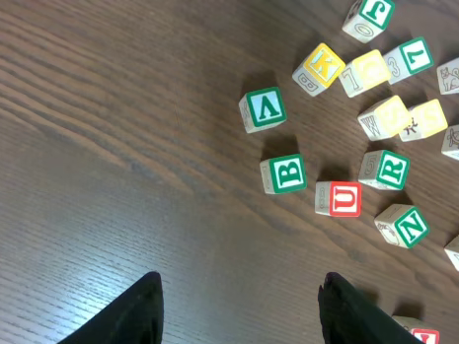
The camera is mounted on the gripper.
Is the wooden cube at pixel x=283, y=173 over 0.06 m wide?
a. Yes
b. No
b
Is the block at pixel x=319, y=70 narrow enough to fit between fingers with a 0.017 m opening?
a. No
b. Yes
a
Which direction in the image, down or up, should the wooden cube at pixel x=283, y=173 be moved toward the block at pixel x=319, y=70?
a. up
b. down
a
